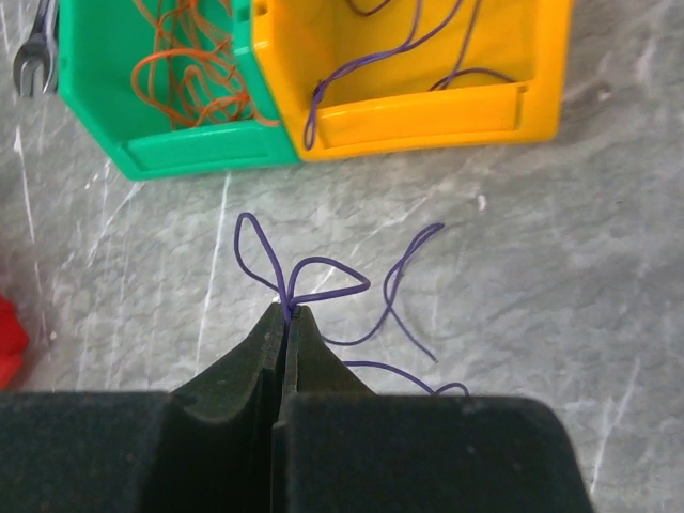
* **which farther point column 90, row 263 vs point column 285, row 154:** point column 90, row 263
* **which farther point column 440, row 309 vs point column 47, row 362:** point column 47, row 362
* **which farther point column 562, row 347 vs point column 159, row 196:** point column 159, row 196
